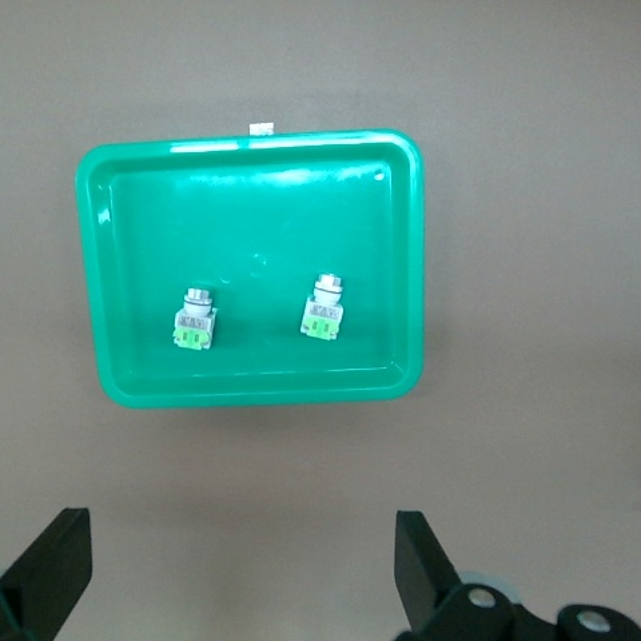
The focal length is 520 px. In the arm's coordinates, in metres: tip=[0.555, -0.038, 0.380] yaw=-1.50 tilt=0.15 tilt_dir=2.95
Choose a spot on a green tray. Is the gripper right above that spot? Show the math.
Green tray: pixel (242, 219)
Where the gripper would land: (282, 301)
Error right in the picture ~ -0.038 m
Error up in the picture ~ 0.085 m
Picture right, in the arm's axes = (cos(yaw), sin(yaw)) = (cos(-1.50), sin(-1.50)) = (0.071, -0.997)
Picture up, in the arm's axes = (-sin(yaw), cos(yaw)) = (0.997, 0.071)
Move = error right * picture right + error up * picture up = -0.038 * (0.071, -0.997) + 0.085 * (0.997, 0.071) = (0.082, 0.044) m
New position = tip + move = (0.555, -0.038) + (0.082, 0.044) = (0.637, 0.006) m
Distance to move = sqrt(0.082**2 + 0.044**2) = 0.093 m
Lined up (within 0.02 m)? 0.093 >= 0.02, so no
